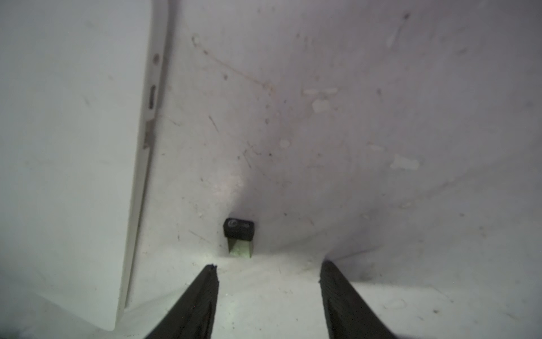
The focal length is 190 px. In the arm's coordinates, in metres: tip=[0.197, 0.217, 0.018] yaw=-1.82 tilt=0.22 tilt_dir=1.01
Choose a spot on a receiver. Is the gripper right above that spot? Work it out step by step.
Receiver: pixel (239, 236)
Spot straight below the gripper: (271, 263)
Error right in the image ≈ -0.014 m
Error up in the image ≈ 0.018 m
Image right, in the arm's axes = (cos(yaw), sin(yaw)) = (cos(-1.82), sin(-1.82)) = (-0.247, -0.969)
Image up, in the arm's axes = (-sin(yaw), cos(yaw)) = (0.969, -0.247)
Move = error right × image right + error up × image up = -0.014 × (-0.247, -0.969) + 0.018 × (0.969, -0.247) = (0.021, 0.009) m
Goal = tip + move = (0.197, 0.217) + (0.021, 0.009) = (0.218, 0.226) m
Distance to move = √(0.021² + 0.009²) = 0.023 m
Lined up (within 0.02 m)? 0.023 ≥ 0.02, so no
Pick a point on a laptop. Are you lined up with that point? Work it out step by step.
Laptop: pixel (73, 146)
Spot straight below the gripper: (271, 263)
Error right in the image ≈ -0.078 m
Error up in the image ≈ 0.060 m
Image right, in the arm's axes = (cos(yaw), sin(yaw)) = (cos(-1.82), sin(-1.82)) = (-0.247, -0.969)
Image up, in the arm's axes = (-sin(yaw), cos(yaw)) = (0.969, -0.247)
Move = error right × image right + error up × image up = -0.078 × (-0.247, -0.969) + 0.060 × (0.969, -0.247) = (0.077, 0.061) m
Goal = tip + move = (0.197, 0.217) + (0.077, 0.061) = (0.274, 0.278) m
Distance to move = √(0.077² + 0.061²) = 0.098 m
Lined up (within 0.02 m)? 0.098 ≥ 0.02, so no
